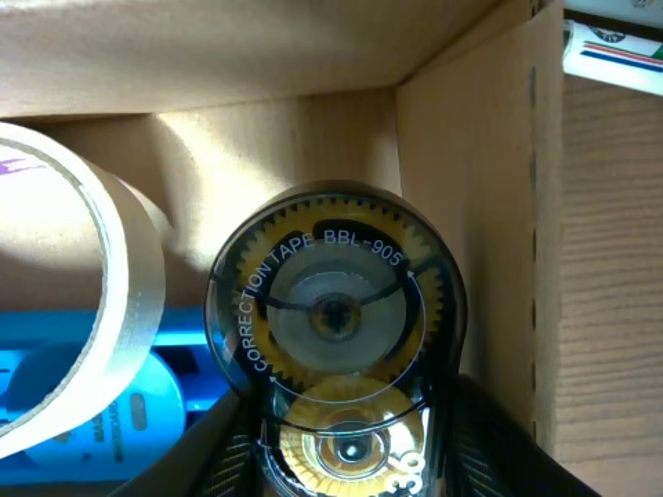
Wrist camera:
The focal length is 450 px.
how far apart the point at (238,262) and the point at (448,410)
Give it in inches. 1.9 inches.
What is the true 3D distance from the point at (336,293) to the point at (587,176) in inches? 4.8 inches.
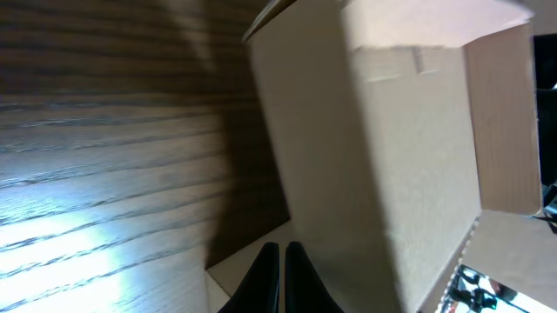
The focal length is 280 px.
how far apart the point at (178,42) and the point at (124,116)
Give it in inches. 1.4 inches.
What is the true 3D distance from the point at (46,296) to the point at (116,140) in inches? 2.6 inches.
